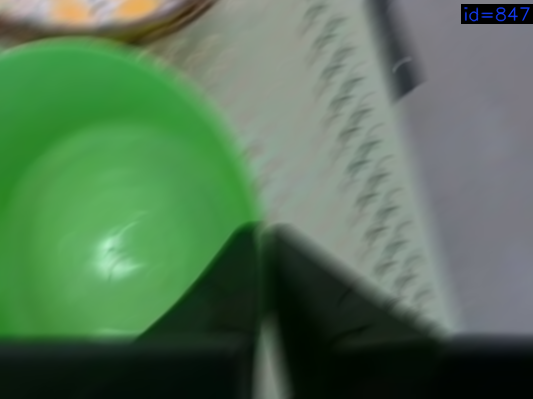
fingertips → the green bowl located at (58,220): 0.08 meters
